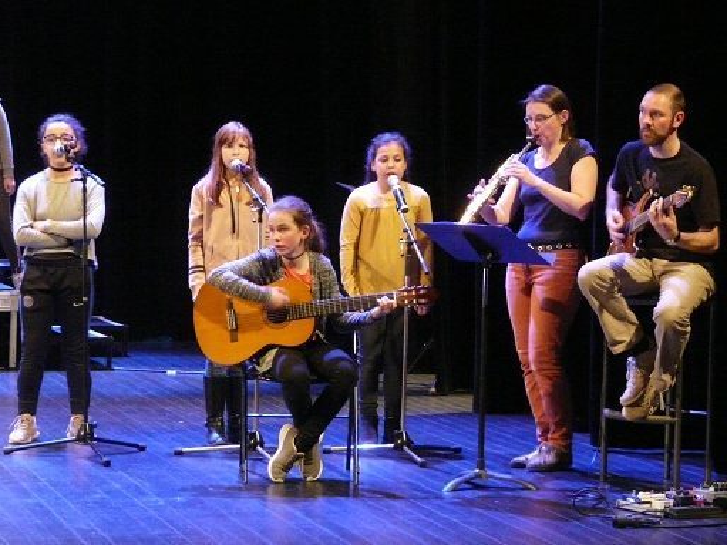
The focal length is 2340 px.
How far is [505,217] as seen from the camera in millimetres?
11656

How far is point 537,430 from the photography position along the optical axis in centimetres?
1245

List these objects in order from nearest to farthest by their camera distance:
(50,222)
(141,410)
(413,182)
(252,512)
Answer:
(252,512)
(50,222)
(141,410)
(413,182)

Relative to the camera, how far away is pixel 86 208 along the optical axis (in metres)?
11.6

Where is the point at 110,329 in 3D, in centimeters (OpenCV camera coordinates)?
(-200, 45, 1850)

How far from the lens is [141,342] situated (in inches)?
811

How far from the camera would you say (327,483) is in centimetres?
1074

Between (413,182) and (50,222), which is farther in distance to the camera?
(413,182)

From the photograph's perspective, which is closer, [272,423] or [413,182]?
[272,423]

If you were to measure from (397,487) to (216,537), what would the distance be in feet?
6.05

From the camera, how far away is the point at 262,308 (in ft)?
35.0

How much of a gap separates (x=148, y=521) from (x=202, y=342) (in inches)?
60.4

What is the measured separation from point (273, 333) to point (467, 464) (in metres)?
1.51

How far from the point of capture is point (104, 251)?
2012cm

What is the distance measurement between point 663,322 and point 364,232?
9.09ft

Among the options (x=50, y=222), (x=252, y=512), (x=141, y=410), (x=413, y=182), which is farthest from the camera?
(x=413, y=182)

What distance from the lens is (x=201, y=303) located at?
10.8m

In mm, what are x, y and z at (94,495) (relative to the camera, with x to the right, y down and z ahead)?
(-1163, 966, 10123)

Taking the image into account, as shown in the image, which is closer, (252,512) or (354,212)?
(252,512)

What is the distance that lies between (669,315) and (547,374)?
1731mm

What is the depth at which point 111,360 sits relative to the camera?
18.0 m

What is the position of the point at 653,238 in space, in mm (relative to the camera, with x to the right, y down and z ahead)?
(1260, -148, 10143)

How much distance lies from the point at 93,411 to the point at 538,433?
141 inches
